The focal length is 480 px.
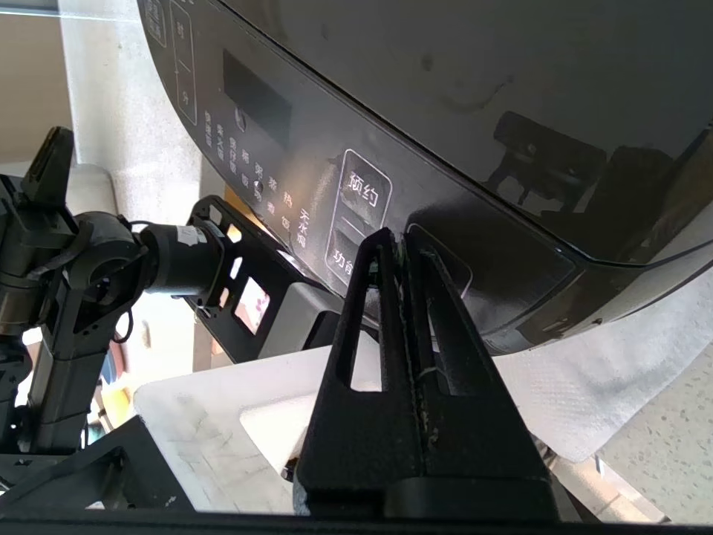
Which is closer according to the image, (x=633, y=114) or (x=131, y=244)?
(x=633, y=114)

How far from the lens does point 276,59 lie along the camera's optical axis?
0.145 meters

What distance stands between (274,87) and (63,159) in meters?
0.369

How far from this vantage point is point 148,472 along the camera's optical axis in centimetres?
23.9

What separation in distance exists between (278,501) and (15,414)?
437mm

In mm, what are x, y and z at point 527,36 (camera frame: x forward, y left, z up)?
(88, -31, 42)

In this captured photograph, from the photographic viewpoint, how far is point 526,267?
0.104 m

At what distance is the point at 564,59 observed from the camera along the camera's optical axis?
84 mm

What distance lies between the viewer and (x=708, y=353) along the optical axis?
0.849 ft

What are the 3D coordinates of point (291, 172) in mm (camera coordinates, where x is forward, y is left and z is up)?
(160, 22, 32)

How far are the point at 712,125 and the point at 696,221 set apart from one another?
0.019 metres

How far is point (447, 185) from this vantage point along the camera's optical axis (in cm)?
11.1

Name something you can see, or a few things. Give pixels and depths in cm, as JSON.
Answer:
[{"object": "rice cooker", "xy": [471, 111], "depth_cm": 10.1}, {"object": "button panel", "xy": [359, 224], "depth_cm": 14.1}]

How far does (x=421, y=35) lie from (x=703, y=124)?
5.7cm

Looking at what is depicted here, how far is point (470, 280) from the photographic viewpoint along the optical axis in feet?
0.381

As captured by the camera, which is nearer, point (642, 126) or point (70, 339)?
point (642, 126)

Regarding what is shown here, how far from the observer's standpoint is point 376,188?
0.130 m

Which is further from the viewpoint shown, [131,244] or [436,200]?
[131,244]
